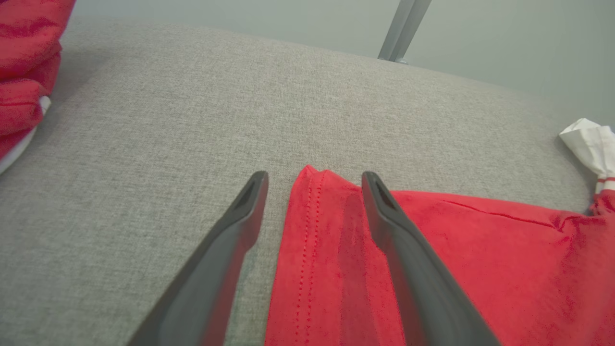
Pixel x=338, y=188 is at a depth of 0.136 m.
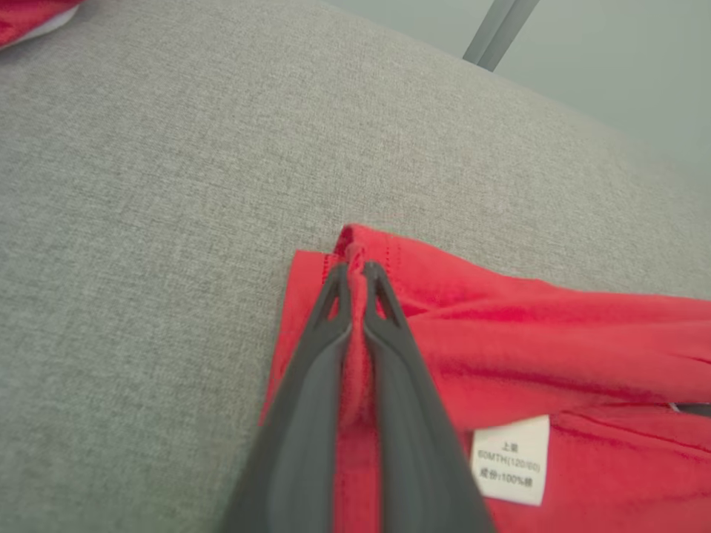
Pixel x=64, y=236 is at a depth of 0.113 m.
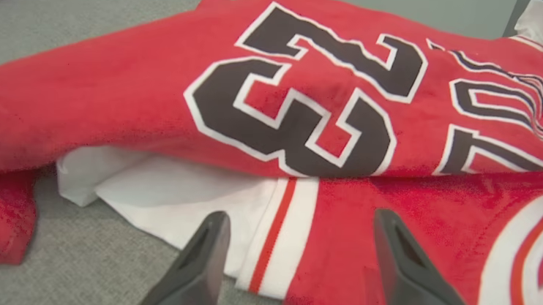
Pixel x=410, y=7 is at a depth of 0.563 m.
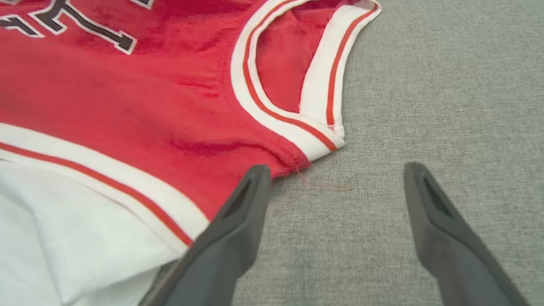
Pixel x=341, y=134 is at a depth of 0.164 m.
